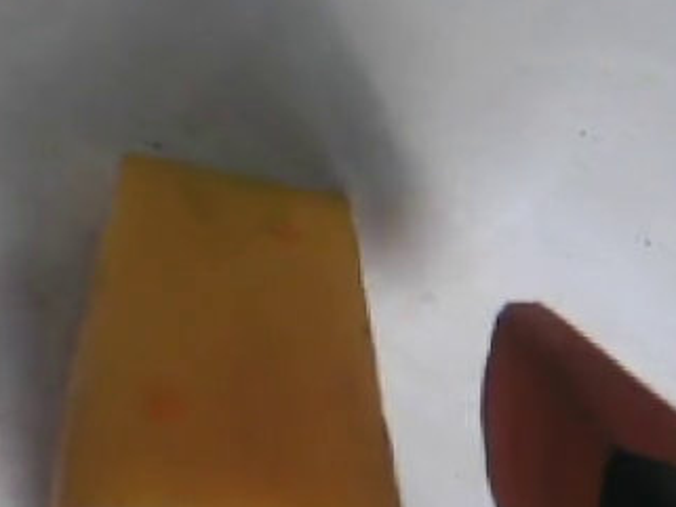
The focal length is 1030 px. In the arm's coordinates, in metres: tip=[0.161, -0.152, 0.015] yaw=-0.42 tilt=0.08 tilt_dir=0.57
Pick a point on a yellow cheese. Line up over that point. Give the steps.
Yellow cheese: at (226, 493)
Spot straight below the gripper: (240, 387)
Gap right in the image: about -0.003 m
Gap up in the image: about 0.002 m
Image right, in the arm's axes = (cos(yaw), sin(yaw)) = (cos(-0.42), sin(-0.42)) = (0.913, -0.408)
Image up, in the arm's axes = (-sin(yaw), cos(yaw)) = (0.408, 0.913)
Move = gap right * image right + gap up * image up = -0.003 * (0.913, -0.408) + 0.002 * (0.408, 0.913) = (-0.002, 0.003) m
Target = tip + move = (0.161, -0.152) + (-0.002, 0.003) = (0.159, -0.149) m
Length of the move = sqrt((-0.002)^2 + 0.003^2) = 0.004 m
Lined up to begin with (within 0.02 m)? 0.004 < 0.02, so yes
